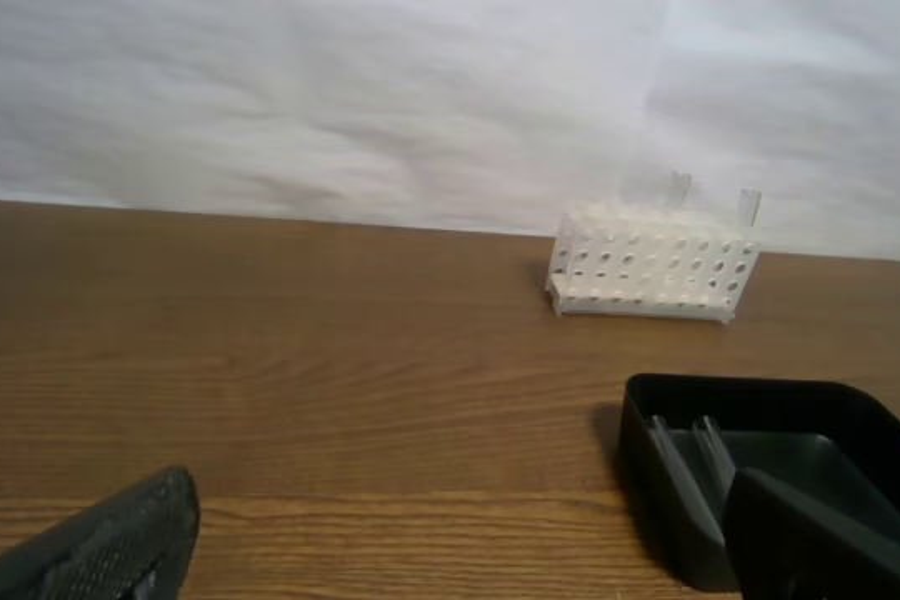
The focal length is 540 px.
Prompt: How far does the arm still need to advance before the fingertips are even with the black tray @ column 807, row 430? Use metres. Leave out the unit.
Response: 0.240

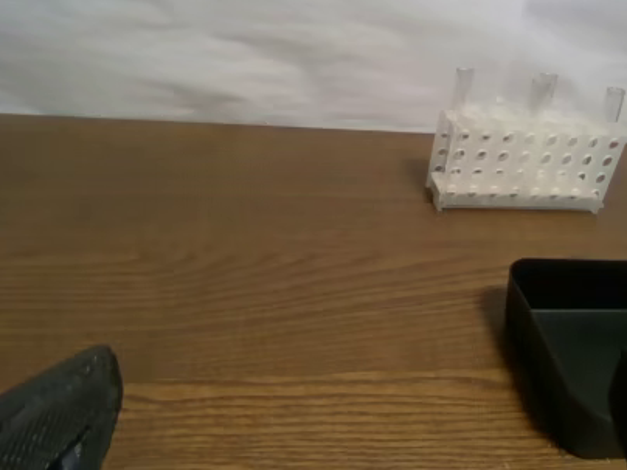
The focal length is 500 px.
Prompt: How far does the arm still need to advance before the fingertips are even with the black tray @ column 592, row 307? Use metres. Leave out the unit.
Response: 0.234

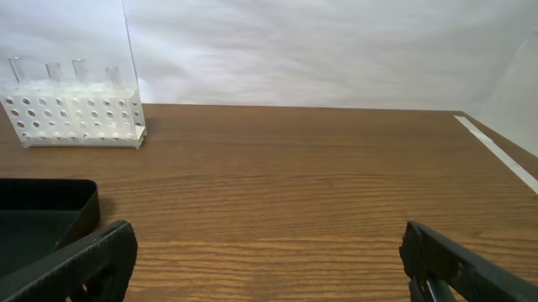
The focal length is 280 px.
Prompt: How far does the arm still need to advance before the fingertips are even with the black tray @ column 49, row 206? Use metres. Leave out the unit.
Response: 0.145

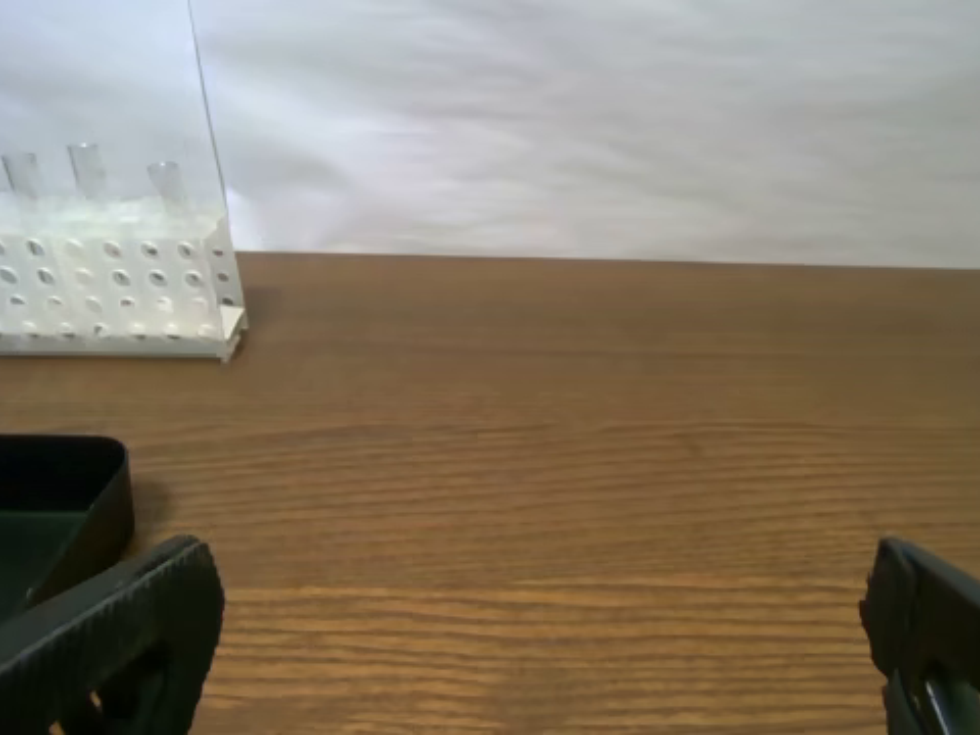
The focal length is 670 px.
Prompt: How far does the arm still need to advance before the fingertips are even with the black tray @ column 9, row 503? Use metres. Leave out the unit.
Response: 0.146

